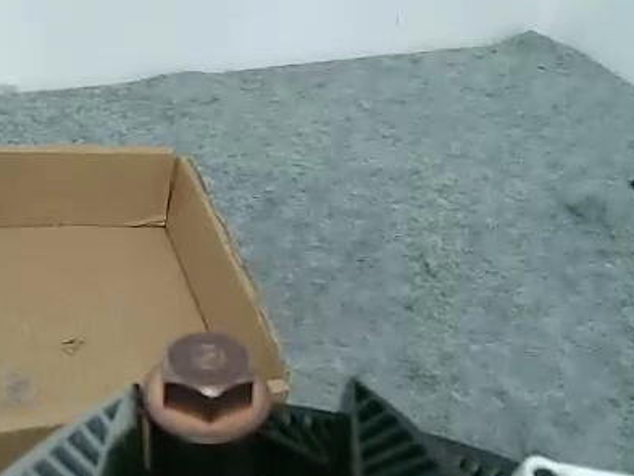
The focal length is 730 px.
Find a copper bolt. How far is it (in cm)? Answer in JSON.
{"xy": [207, 396], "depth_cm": 12.1}
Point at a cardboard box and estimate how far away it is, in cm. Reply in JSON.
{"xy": [28, 278], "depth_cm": 32.1}
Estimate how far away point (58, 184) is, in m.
0.34
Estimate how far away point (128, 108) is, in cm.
46.1
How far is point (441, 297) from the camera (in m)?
0.37
